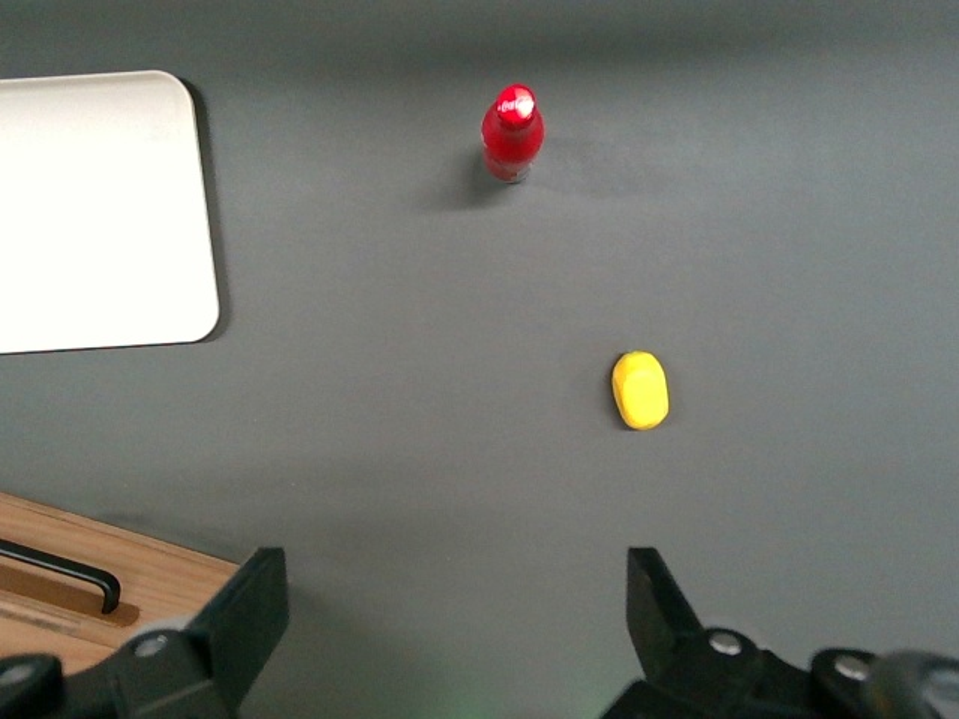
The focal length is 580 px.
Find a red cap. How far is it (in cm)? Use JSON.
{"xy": [514, 105], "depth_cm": 40.8}
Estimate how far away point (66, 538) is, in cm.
58.7
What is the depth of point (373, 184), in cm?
58.1
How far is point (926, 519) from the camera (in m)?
0.640
